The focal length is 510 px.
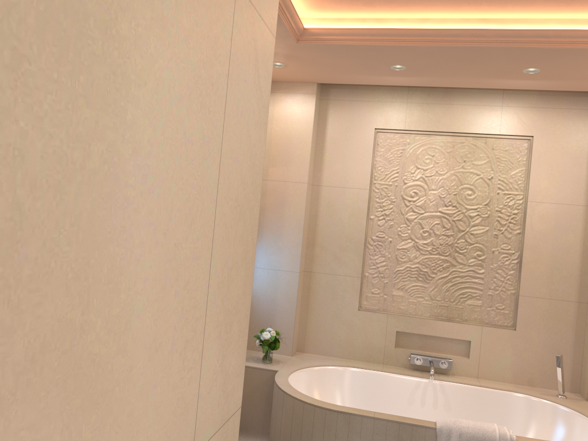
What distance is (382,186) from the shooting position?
3.69 m

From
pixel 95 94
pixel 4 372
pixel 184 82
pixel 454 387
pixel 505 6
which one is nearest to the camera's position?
pixel 4 372

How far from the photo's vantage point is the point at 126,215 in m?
0.46

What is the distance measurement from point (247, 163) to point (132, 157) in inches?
13.2

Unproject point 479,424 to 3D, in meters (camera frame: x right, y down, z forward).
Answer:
(0.92, 1.01, 2.53)

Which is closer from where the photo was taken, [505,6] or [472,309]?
[505,6]

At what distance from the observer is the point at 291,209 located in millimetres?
3653

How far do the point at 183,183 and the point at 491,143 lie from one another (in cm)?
336

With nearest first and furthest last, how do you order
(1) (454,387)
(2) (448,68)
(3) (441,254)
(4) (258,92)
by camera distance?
1. (4) (258,92)
2. (2) (448,68)
3. (1) (454,387)
4. (3) (441,254)

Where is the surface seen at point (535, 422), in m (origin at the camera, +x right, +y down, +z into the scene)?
(1.51, 1.26, 3.18)

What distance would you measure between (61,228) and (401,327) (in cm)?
345

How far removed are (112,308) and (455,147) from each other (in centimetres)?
344

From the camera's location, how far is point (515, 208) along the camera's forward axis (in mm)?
3492

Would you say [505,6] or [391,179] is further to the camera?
[391,179]

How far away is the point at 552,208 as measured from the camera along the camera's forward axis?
342 centimetres

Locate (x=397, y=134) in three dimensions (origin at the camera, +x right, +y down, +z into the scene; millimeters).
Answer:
(744, -620, 3678)

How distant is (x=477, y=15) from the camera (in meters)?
2.64

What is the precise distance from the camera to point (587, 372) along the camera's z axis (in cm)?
325

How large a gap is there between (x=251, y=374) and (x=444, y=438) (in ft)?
4.24

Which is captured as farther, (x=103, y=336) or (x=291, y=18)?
(x=291, y=18)

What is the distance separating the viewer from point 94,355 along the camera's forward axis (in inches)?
17.1

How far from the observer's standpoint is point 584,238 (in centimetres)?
337

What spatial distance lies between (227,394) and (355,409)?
2073mm
